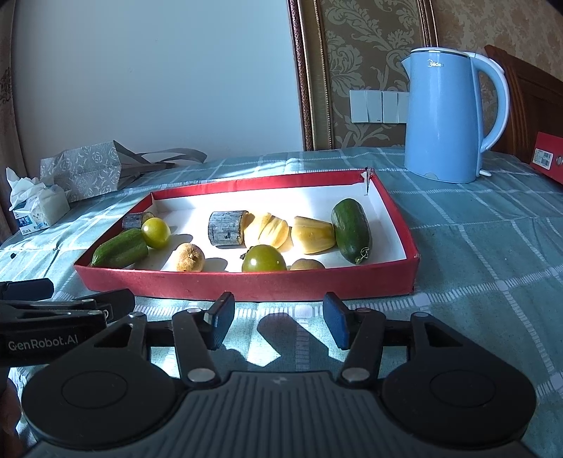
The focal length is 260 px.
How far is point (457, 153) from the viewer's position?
1.142 feet

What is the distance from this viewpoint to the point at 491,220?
0.824 ft

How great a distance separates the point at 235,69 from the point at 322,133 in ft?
0.97

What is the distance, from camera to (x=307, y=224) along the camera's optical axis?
0.23 metres

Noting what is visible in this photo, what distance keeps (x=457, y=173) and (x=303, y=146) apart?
401 millimetres

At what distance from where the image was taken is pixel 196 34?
56.1 cm

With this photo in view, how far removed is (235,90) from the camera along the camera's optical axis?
63.5cm

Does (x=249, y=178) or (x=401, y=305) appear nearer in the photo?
(x=401, y=305)

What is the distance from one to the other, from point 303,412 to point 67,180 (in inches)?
27.62

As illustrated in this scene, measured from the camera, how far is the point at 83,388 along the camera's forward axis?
41mm

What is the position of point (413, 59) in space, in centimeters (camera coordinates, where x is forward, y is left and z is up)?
(33.2, -22.9, 29.7)

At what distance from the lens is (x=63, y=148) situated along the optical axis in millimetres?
746

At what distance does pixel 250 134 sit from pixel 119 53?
550mm

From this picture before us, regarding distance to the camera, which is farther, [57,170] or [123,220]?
[57,170]

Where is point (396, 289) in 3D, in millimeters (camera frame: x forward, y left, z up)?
(174, -84, -40)

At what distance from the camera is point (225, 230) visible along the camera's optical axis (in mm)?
244

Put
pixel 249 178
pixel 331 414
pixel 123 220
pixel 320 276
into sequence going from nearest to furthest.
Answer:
pixel 331 414 < pixel 320 276 < pixel 123 220 < pixel 249 178
